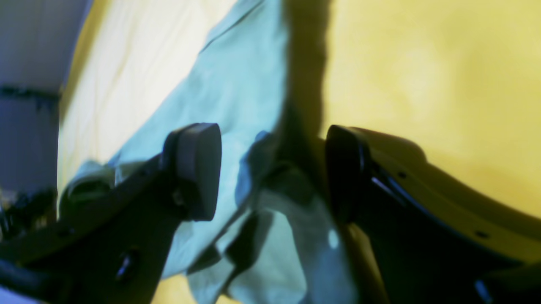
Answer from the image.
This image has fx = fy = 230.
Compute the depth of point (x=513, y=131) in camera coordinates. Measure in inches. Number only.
2.8
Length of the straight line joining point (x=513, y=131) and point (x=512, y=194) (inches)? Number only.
0.8
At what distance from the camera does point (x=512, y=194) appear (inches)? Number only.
2.8
